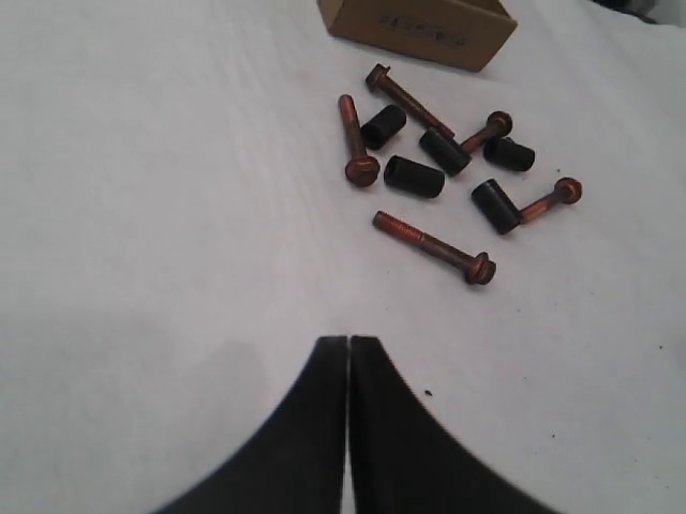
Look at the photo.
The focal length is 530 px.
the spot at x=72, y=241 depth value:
9 inches
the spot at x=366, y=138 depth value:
13 inches
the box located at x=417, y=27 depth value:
15 inches
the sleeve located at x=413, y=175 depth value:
13 inches
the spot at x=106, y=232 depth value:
10 inches
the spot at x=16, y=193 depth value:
10 inches
